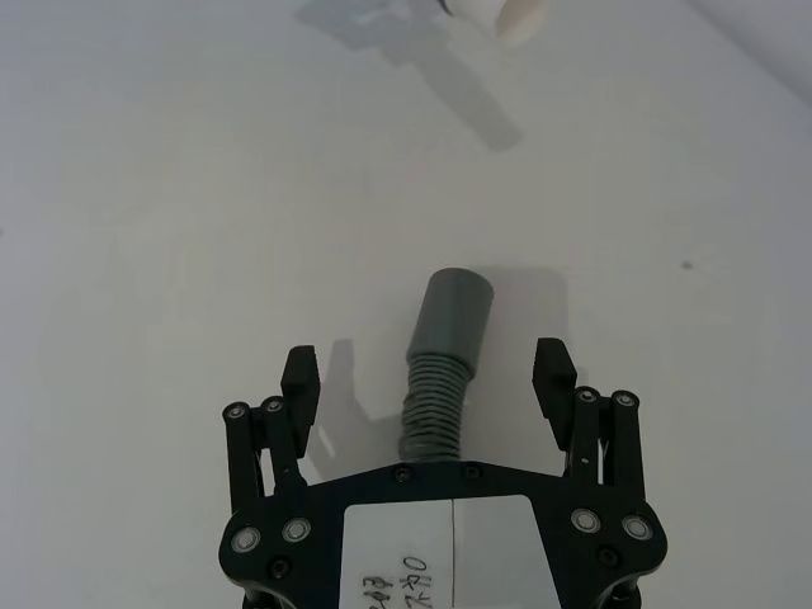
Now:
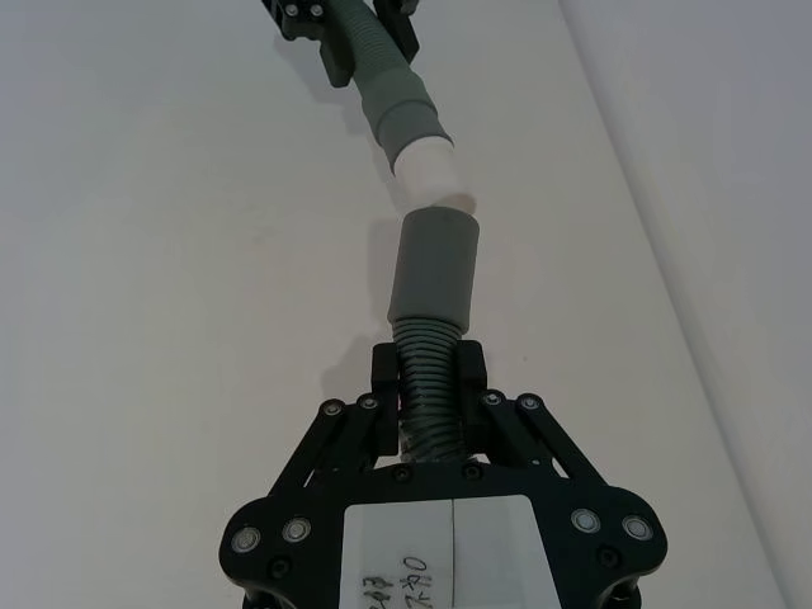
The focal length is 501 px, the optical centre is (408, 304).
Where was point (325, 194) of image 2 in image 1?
[367, 132]
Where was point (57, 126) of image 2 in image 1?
[109, 153]
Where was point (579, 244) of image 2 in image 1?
[643, 99]
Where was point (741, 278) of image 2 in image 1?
out of view
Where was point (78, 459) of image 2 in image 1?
[201, 430]
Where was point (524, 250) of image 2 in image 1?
[587, 120]
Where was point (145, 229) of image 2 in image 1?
[208, 210]
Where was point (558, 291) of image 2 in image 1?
[641, 145]
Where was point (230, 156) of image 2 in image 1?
[267, 129]
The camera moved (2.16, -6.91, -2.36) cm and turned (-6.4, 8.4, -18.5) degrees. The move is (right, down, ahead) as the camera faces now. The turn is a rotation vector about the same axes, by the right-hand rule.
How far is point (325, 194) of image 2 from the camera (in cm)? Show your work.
In image 1: (367, 132)
Lens distortion: small
With the camera's turn undone = (367, 132) rotated by (6.4, -8.4, 18.5) degrees = (359, 48)
Shift in y = 48 − 194 = -146 px
Pixels from centre = 48 − 304 = -256 px
Depth = (focal length × move down − pixels from centre × move ahead) / shift = (501 × (-6.91) − (-256) × (-2.36)) / (-146) = (-3461.91 − 604.16) / (-146) = -4066.07 / (-146) = 27.8 cm
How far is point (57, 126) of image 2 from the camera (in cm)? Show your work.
In image 1: (109, 153)
Lens distortion: small
With the camera's turn undone = (109, 153) rotated by (6.4, -8.4, 18.5) degrees = (66, -45)
Shift in y = -45 − 126 = -171 px
Pixels from centre = -45 − 304 = -349 px
Depth = (focal length × move down − pixels from centre × move ahead) / shift = (501 × (-6.91) − (-349) × (-2.36)) / (-171) = (-3461.91 − 823.64) / (-171) = -4285.55 / (-171) = 25.1 cm
